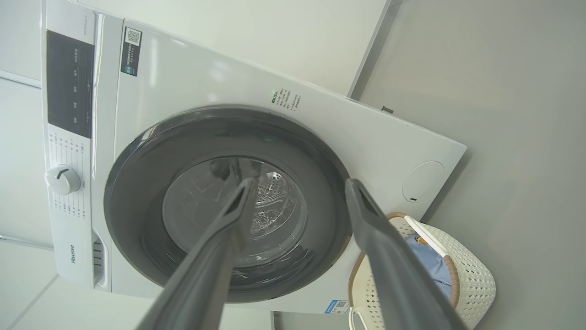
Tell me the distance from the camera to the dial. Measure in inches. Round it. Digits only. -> 15
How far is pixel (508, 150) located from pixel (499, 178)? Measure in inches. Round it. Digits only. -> 2
